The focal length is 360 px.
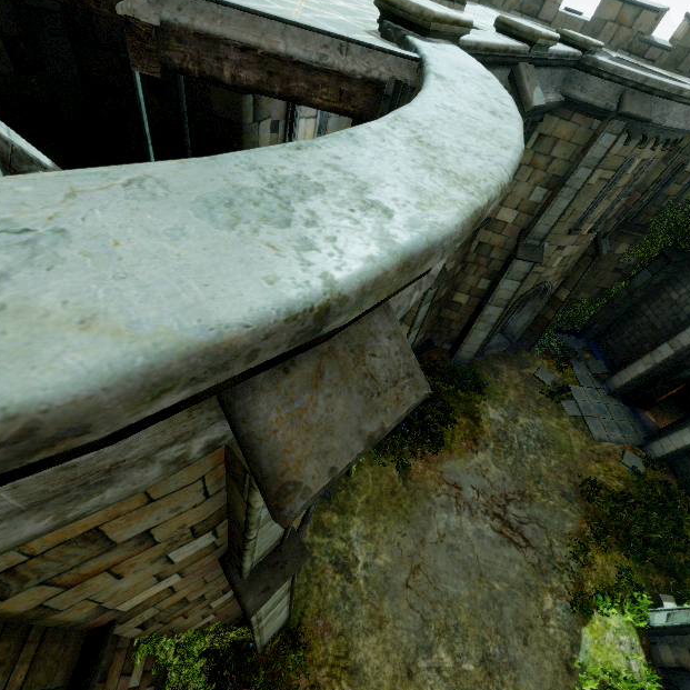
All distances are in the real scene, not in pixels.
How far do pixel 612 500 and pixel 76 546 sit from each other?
15687mm

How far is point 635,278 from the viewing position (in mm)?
16103

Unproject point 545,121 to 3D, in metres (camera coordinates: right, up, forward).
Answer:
(5.45, 6.09, 9.59)

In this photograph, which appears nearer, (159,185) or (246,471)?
(159,185)

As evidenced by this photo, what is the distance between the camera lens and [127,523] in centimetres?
216

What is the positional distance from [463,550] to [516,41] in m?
12.3

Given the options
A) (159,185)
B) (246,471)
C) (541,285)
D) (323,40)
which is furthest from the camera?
(541,285)

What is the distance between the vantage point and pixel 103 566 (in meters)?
2.47

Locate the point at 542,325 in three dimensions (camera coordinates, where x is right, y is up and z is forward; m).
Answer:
(9.09, 0.93, 16.25)

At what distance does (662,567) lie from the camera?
11.1 meters

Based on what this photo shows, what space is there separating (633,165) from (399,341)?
1330 cm

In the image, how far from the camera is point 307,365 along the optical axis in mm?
1323

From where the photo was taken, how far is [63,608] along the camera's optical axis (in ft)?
8.81

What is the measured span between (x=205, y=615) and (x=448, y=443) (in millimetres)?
9166

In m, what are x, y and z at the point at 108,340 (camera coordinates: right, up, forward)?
(-0.48, 0.01, 0.73)

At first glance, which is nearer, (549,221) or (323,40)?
(323,40)

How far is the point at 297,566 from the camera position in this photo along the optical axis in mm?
4891

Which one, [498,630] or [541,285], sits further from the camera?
[541,285]

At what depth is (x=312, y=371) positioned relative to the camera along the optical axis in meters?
1.33

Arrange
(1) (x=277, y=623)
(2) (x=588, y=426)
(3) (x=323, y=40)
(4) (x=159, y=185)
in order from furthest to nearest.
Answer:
(2) (x=588, y=426) → (1) (x=277, y=623) → (3) (x=323, y=40) → (4) (x=159, y=185)

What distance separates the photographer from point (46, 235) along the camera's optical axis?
879 millimetres

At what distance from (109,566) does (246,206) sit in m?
2.78

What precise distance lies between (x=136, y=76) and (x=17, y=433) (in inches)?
381
